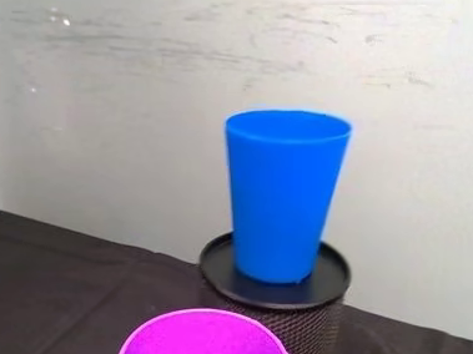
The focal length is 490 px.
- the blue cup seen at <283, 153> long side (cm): 9
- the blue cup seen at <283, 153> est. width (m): 0.05
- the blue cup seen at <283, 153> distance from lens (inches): 9
